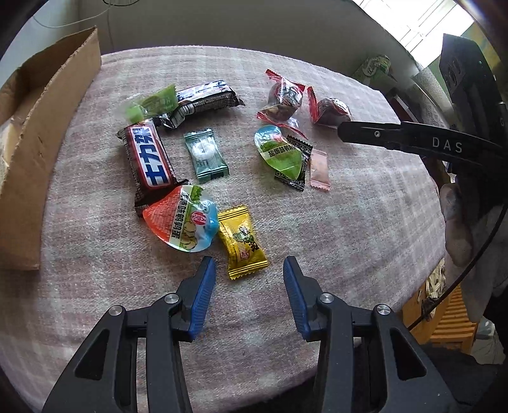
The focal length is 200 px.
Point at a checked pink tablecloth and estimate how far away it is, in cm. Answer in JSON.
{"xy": [365, 222], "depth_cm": 18.0}
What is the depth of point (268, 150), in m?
0.149
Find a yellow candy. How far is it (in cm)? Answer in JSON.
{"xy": [243, 243], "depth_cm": 12.4}
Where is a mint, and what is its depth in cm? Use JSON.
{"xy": [206, 154], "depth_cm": 14.5}
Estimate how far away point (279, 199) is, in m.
0.156
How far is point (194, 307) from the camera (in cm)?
7.4
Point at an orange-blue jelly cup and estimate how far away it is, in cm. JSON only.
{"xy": [181, 222], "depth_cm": 10.9}
